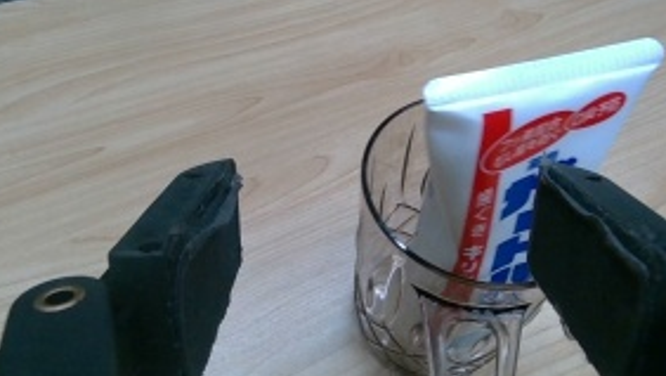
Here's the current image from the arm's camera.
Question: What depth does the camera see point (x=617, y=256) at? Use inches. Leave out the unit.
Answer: 3

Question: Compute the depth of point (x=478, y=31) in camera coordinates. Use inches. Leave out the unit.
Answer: 15

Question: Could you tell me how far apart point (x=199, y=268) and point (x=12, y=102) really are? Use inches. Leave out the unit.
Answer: 12

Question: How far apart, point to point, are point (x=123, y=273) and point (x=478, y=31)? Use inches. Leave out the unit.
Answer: 14

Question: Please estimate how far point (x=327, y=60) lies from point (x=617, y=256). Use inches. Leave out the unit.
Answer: 12

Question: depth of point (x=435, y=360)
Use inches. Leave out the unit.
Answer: 6

